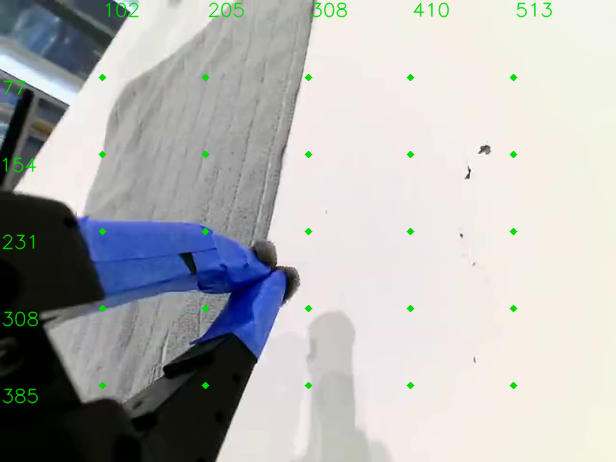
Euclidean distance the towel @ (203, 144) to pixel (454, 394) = 0.220 m
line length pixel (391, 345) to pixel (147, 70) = 0.393 m
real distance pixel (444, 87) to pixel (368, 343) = 0.096 m
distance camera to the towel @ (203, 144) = 0.283 m
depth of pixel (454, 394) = 0.121 m
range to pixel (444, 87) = 0.159 m
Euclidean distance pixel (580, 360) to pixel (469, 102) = 0.088 m
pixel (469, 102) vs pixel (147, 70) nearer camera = pixel (469, 102)
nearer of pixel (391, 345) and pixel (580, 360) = pixel (580, 360)
